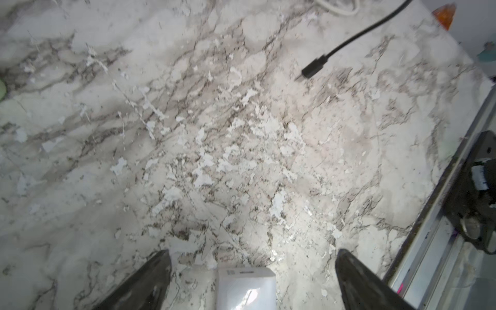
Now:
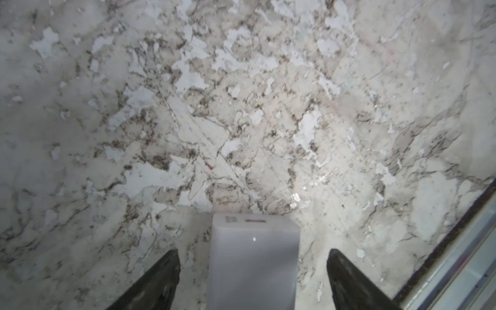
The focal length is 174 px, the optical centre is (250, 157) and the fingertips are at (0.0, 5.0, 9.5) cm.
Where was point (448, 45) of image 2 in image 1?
[363, 141]
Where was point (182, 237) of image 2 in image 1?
[196, 289]
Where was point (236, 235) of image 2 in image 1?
[233, 284]
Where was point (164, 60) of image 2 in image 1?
[187, 169]
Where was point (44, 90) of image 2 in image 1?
[115, 195]
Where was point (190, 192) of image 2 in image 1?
[202, 254]
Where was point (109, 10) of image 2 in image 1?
[157, 143]
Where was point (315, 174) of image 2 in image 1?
[285, 234]
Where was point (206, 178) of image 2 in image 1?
[213, 244]
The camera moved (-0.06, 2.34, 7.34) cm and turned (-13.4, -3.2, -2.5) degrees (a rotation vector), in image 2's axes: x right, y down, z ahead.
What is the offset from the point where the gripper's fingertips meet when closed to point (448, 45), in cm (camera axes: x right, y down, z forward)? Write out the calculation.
Same point in image 1: (363, 141)
Lens distortion: small
Without the rotation = (363, 141) rotated by (13.4, 3.2, 2.5) degrees = (385, 102)
Parallax in x = 385 − 448 = -63 px
Pixels from centre = 385 − 250 = 135 px
Depth = (focal length × move right − pixels from centre × move ahead) ÷ parallax = (174 × (-0.06) − 135 × 7.34) ÷ (-63) = (-10.44 − 990.9) ÷ (-63) = -1001.34 ÷ (-63) = 15.9 cm
Right of the camera ≈ 18.1 cm
Down from the camera ≈ -9.7 cm
From the fingertips = (right, down, depth) − fingertips = (18.1, -9.7, 15.9) − (0.0, 5.0, 9.5) = (18.1, -14.7, 6.4) cm
If I closed now, would that point be between the fingertips? no
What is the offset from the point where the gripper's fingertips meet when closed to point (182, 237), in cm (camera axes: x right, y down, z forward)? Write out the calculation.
Same point in image 1: (196, 289)
Lens distortion: small
Without the rotation = (196, 289) rotated by (13.4, 3.2, 2.5) degrees = (209, 231)
Parallax in x = 209 − 182 = 27 px
Pixels from centre = 209 − 250 = -41 px
Depth = (focal length × move right − pixels from centre × move ahead) ÷ parallax = (174 × (-0.06) − (-41) × 7.34) ÷ 27 = (-10.44 − (-300.94)) ÷ 27 = 290.5 ÷ 27 = 10.8 cm
Right of the camera ≈ -4.2 cm
Down from the camera ≈ 4.6 cm
From the fingertips = (right, down, depth) − fingertips = (-4.2, 4.6, 10.8) − (0.0, 5.0, 9.5) = (-4.2, -0.4, 1.3) cm
If I closed now, would that point be between the fingertips? maybe
